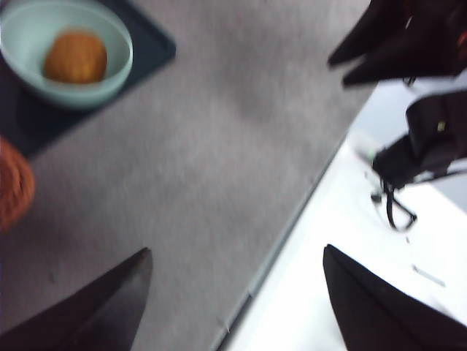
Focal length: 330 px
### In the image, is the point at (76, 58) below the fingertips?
no

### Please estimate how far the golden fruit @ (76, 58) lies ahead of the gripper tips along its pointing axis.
25 centimeters

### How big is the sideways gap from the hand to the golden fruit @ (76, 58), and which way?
left: 17 centimeters

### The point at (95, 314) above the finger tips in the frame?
no

